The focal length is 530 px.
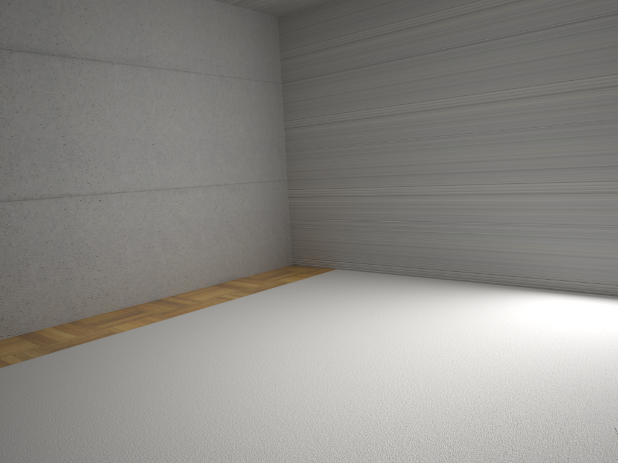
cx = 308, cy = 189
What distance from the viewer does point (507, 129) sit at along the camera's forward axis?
16.2 ft

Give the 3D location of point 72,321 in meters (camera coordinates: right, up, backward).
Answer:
(-2.06, -1.15, -4.65)

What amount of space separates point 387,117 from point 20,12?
140 inches

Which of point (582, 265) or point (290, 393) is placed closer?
point (290, 393)

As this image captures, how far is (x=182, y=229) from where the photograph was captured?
5.55 metres

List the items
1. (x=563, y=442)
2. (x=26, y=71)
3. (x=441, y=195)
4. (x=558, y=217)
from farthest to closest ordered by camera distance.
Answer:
(x=441, y=195) > (x=558, y=217) > (x=26, y=71) > (x=563, y=442)

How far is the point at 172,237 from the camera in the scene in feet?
17.9

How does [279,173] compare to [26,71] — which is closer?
[26,71]

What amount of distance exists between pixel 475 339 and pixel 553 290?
160cm

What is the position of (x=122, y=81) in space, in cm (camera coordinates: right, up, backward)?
(-177, 102, -506)

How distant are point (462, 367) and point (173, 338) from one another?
2104 mm

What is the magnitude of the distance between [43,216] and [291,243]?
3.10 m

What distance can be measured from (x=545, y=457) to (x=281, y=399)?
50.6 inches

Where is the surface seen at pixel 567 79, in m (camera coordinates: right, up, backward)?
(2.21, 0.94, -4.57)

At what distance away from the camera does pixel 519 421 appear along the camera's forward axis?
243cm

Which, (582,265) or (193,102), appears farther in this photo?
(193,102)

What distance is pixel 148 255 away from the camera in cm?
523

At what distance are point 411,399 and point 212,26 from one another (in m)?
4.58

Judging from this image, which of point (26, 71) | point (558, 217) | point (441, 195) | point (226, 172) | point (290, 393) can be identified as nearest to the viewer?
point (290, 393)

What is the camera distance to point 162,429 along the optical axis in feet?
8.37

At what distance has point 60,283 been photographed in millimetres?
4580

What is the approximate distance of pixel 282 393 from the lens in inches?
113

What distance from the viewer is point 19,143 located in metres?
4.35
